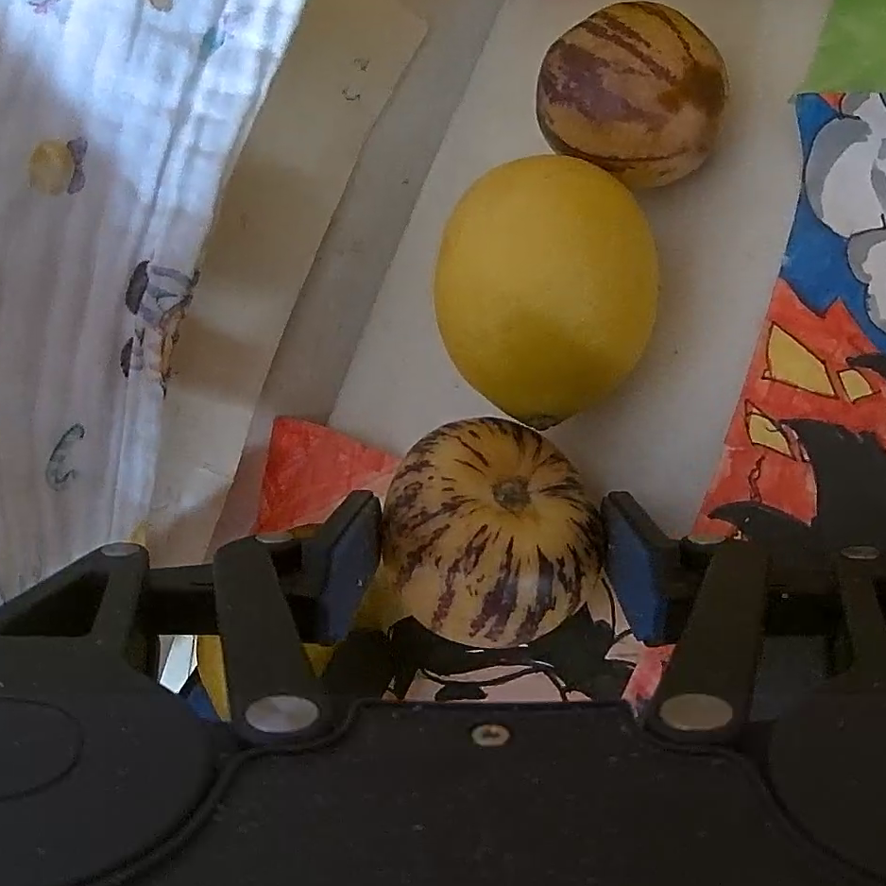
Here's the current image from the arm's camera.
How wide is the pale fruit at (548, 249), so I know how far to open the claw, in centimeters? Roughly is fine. Around 5 centimeters, I'd say.
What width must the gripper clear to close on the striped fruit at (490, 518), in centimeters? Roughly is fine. It's about 4 centimeters across.
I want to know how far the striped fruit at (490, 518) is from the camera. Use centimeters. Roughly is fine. Depth: 13 centimeters.
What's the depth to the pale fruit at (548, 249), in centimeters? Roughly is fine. Around 15 centimeters.
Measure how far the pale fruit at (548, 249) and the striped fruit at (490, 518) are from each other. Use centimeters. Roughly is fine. My estimate is 6 centimeters.
